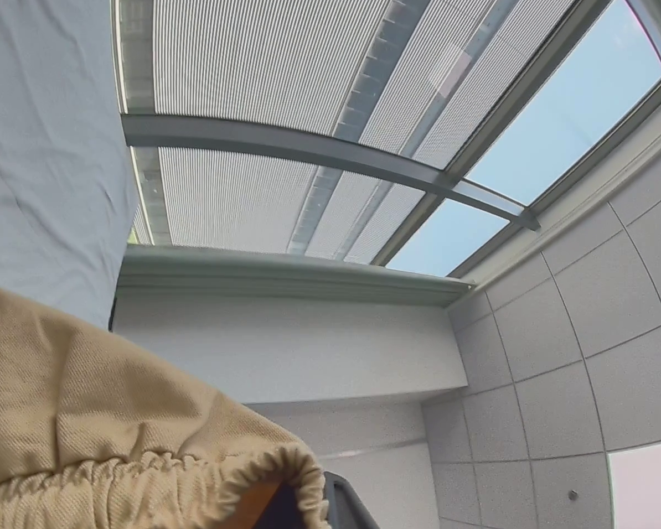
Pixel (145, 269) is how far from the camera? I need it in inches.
Around 60.2 in.
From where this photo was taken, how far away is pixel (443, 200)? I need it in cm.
Around 173.6 cm.
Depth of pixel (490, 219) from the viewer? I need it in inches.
Around 81.4 in.
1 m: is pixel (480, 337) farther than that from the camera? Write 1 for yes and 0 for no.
1
